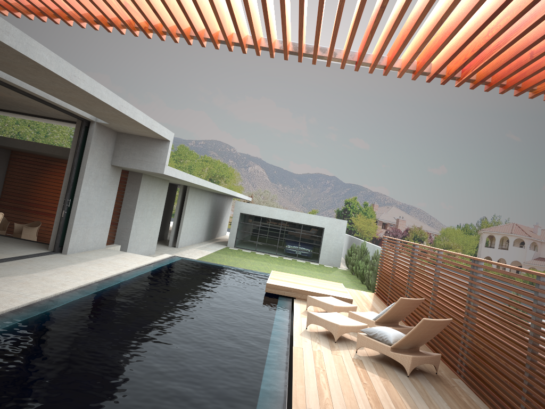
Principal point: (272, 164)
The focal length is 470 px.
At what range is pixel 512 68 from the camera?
10.3 ft

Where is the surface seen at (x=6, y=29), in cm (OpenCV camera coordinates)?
(-313, -159, 552)

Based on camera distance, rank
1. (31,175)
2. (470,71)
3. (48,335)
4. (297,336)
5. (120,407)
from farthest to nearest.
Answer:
1. (31,175)
2. (297,336)
3. (48,335)
4. (120,407)
5. (470,71)

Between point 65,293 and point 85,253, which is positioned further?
point 85,253

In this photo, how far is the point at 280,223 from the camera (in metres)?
28.3

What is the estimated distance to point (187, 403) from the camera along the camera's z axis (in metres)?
4.38

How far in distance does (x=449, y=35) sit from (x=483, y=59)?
49 cm

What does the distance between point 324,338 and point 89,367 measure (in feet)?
13.1

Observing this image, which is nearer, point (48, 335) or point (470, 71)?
point (470, 71)

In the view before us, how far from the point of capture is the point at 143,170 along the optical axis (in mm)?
12954

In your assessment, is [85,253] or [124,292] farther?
[85,253]

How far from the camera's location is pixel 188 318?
7.45m

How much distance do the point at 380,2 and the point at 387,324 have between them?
7.26 metres

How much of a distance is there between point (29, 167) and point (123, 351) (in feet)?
46.7

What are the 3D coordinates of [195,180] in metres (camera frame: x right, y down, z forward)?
(-2.74, 0.54, 16.75)

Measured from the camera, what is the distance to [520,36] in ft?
8.53

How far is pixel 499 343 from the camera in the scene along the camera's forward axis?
575 cm

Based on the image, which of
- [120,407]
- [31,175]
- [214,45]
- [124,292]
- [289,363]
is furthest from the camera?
[31,175]

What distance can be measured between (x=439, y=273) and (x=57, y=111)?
888 centimetres

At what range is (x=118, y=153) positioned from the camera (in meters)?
12.9

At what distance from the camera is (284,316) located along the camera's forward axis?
884 centimetres

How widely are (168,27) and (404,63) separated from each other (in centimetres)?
176

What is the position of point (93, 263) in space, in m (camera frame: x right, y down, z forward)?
(-4.08, 2.24, 10.74)
